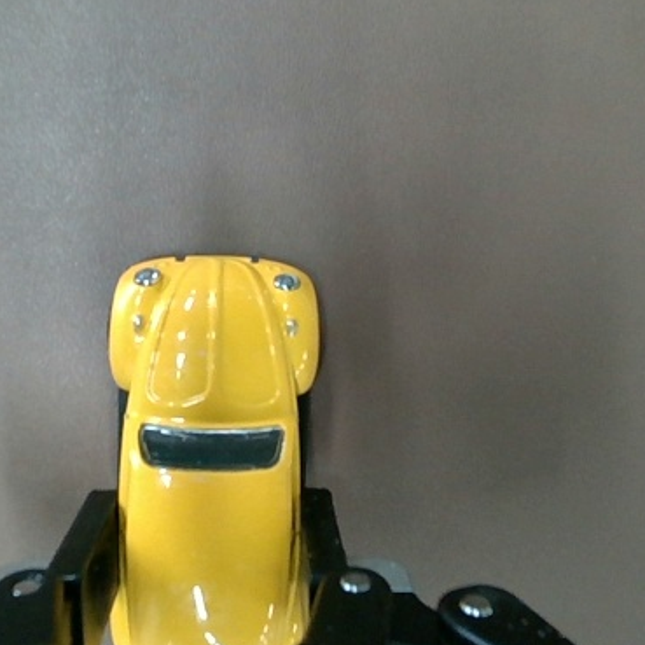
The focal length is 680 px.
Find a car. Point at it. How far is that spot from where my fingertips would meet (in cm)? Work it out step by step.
Where the fingertips would meet: pixel (207, 525), depth ≈ 16.4 cm
Car: pixel (210, 446), depth ≈ 13.8 cm
Forward = object depth − fingertip depth = 13.8 − 16.4 = -2.6 cm
Right of the fingertips ≈ 0.2 cm
Down from the fingertips ≈ -2.6 cm
Straight-line distance = √(forward² + right² + down²) = √((-2.6)² + 0.2² + (-2.6)²) = 3.7 cm
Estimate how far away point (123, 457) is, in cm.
14.1
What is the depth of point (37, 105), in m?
0.17
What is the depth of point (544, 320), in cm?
17.1
